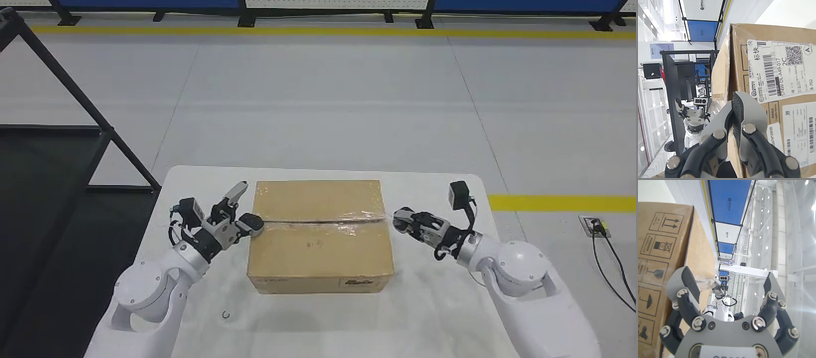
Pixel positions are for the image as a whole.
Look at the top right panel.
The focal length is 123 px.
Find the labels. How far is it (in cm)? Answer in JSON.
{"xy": [785, 69], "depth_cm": 17.7}
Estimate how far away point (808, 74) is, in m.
0.19
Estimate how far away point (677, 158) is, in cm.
7.2
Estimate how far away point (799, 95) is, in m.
0.19
